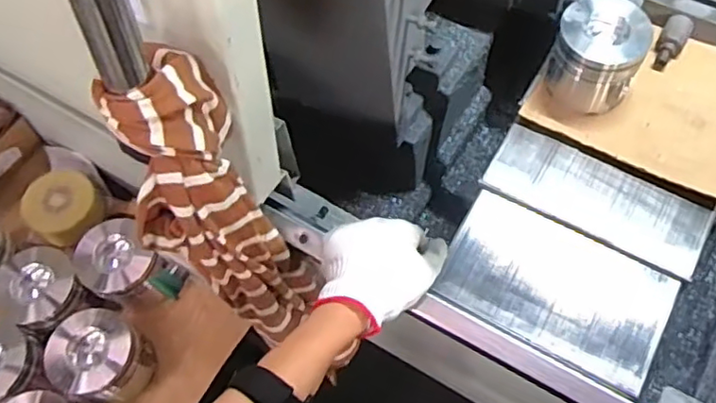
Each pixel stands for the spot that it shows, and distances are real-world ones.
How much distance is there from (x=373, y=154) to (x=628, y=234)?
0.491 m

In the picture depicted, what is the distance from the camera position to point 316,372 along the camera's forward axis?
479 millimetres

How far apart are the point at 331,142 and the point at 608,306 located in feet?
1.865

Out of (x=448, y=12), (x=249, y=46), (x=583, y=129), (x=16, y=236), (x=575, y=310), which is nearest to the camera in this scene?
(x=249, y=46)

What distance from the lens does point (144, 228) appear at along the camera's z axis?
1.544 feet

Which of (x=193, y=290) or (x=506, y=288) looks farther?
(x=193, y=290)

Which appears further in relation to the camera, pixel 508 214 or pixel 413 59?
pixel 413 59

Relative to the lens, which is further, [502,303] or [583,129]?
[583,129]

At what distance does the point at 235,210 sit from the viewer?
49.0 cm

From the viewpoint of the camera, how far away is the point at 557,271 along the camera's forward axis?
61.6cm

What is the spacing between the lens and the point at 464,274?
623 millimetres

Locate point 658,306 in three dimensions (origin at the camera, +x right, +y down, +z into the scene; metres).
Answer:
(0.295, 0.103, 0.586)

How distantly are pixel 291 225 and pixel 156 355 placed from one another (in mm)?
301

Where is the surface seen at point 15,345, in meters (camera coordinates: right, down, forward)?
(-0.385, 0.163, 0.720)

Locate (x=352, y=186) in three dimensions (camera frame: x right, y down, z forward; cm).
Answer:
(-0.7, -2.6, 104.8)

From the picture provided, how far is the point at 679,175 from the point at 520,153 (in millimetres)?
165

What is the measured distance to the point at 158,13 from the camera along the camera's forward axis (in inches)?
17.68

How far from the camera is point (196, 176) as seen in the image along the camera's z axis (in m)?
0.447

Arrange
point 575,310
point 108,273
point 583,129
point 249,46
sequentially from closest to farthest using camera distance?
1. point 249,46
2. point 575,310
3. point 583,129
4. point 108,273

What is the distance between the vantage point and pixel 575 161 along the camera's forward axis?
66.5 cm

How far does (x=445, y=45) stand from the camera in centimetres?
88.8

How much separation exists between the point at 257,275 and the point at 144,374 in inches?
12.73

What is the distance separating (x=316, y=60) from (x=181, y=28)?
1.206ft
